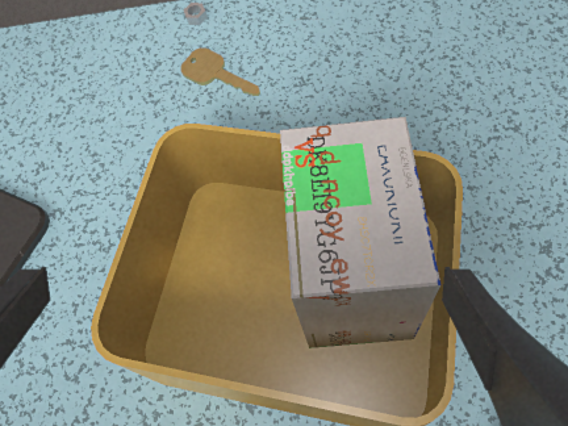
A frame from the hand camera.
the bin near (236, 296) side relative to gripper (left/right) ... Left
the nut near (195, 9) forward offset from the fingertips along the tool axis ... 23.7 centimetres
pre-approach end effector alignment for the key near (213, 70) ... 3.2 centimetres to the left; 2.4 centimetres up
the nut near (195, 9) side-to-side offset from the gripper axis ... 4.8 centimetres to the left
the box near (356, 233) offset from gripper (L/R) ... 3.4 centimetres to the right
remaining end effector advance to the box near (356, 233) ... 3.4 centimetres
